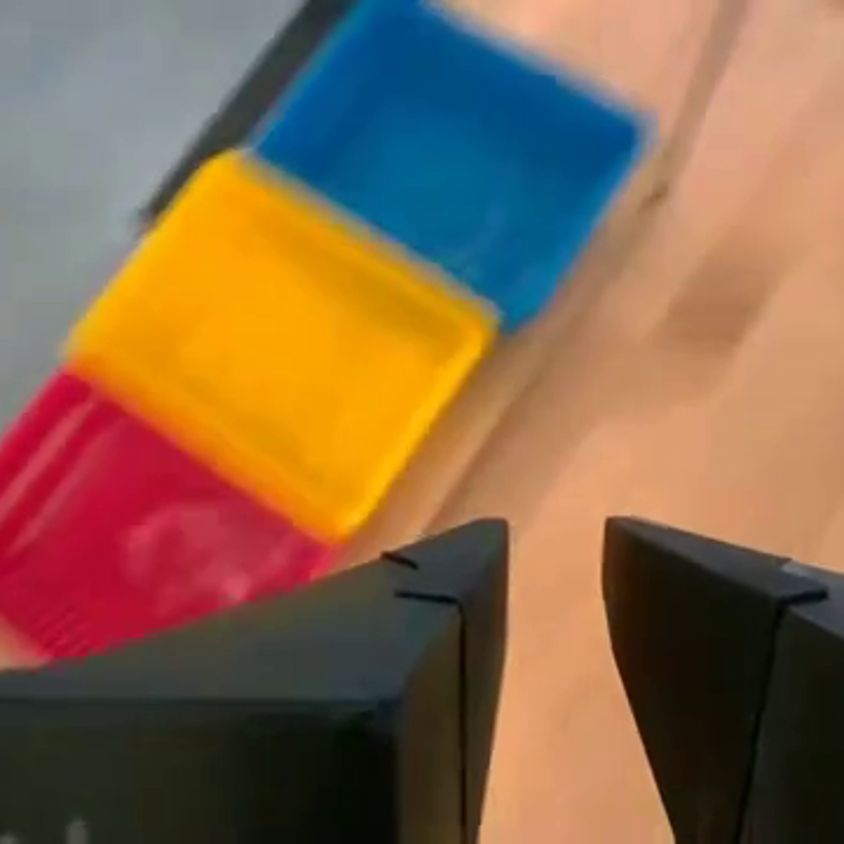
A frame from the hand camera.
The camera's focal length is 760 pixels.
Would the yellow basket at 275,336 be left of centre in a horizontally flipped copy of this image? no
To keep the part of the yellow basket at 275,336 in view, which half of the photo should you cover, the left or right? right
